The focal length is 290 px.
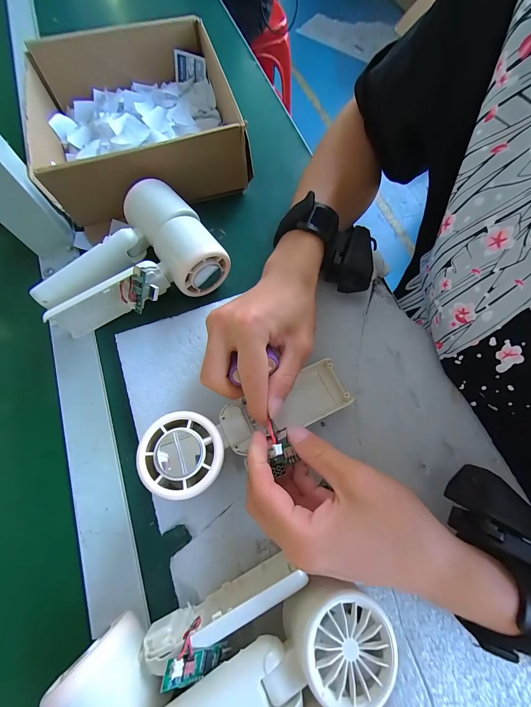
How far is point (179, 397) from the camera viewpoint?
259 mm

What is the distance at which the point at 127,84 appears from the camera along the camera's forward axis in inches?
14.76

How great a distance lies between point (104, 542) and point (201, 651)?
11.1 cm

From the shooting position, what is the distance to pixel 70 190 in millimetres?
282

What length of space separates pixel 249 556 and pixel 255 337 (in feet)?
0.546

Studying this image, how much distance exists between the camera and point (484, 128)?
0.186 m

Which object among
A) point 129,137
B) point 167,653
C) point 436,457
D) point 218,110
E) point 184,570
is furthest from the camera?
point 218,110

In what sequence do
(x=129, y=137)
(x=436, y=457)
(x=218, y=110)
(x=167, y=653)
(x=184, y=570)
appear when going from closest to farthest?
(x=167, y=653)
(x=184, y=570)
(x=436, y=457)
(x=129, y=137)
(x=218, y=110)

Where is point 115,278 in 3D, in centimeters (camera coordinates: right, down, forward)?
(-13.3, -6.6, 25.9)

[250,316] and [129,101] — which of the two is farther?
[129,101]

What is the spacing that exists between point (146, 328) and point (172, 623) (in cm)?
22.4

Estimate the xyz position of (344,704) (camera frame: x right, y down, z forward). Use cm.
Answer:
(4.1, 18.2, 15.2)

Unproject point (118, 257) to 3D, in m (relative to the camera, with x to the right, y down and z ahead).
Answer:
(-0.143, -0.093, 0.283)

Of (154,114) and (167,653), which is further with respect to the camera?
(154,114)

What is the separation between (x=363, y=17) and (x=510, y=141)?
8.910ft

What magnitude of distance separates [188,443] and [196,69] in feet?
1.497

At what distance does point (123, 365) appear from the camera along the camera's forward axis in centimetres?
26.7

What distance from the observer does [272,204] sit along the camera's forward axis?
0.355 meters

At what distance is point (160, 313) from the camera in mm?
283

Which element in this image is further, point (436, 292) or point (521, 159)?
point (436, 292)

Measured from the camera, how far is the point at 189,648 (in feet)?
0.541

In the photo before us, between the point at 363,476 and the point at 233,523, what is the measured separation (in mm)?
115

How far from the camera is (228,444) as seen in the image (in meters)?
0.219
